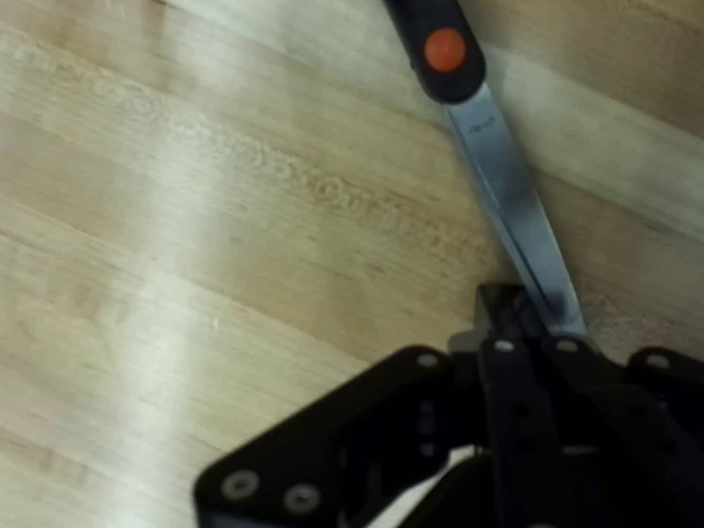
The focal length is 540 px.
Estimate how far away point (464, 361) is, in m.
0.129
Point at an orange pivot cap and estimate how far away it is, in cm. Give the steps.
Location: (445, 46)
Endpoints: (445, 28), (445, 72)
Span in pixels = 72 - 28 = 44 px
Actual span: about 1.1 cm
Depth = focal length * actual span / span in pixels = 540 * 1.1 / 44 = 13.5 cm
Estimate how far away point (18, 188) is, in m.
0.180
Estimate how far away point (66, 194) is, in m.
0.179
